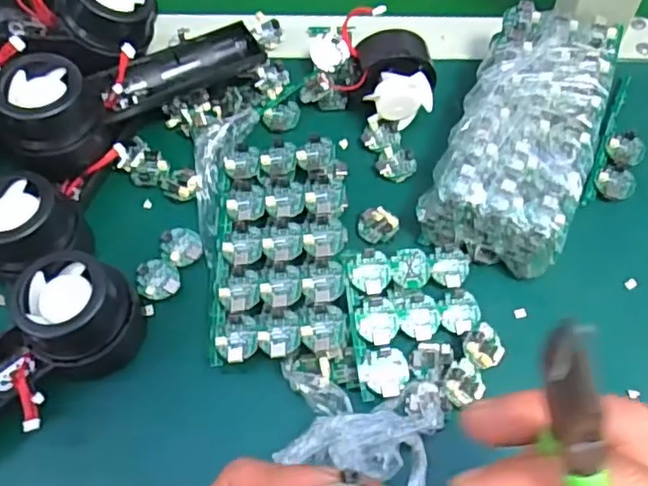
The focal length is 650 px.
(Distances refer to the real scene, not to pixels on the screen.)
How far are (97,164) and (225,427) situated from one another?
0.173 meters

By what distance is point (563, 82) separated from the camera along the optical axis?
378 millimetres

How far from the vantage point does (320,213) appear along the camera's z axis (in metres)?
0.370

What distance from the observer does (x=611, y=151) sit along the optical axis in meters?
0.402

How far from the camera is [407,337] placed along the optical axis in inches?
13.75

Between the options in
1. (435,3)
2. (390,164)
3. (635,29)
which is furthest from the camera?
(435,3)

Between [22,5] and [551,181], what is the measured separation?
1.062 feet

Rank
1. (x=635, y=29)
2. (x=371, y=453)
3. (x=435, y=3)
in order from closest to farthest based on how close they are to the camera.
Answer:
(x=371, y=453)
(x=635, y=29)
(x=435, y=3)

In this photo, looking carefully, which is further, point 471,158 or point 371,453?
point 471,158

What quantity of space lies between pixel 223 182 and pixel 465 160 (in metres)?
0.150

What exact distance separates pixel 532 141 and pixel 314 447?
0.205 m

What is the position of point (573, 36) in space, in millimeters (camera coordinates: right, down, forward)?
(155, -128, 395)

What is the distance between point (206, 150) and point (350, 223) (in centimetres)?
10.0

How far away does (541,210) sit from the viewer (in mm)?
347

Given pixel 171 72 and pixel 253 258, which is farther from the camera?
pixel 171 72

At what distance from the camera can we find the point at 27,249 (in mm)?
370

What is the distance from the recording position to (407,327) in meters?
0.351

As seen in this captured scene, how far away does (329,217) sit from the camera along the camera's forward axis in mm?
368

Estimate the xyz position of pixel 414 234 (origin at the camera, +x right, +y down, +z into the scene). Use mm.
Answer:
(55, -5, 389)

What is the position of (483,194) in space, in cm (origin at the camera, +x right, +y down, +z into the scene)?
(8.7, -2.6, 35.0)

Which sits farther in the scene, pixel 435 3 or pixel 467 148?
pixel 435 3

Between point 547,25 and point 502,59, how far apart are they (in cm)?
4.1

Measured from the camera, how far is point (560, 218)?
0.345 meters
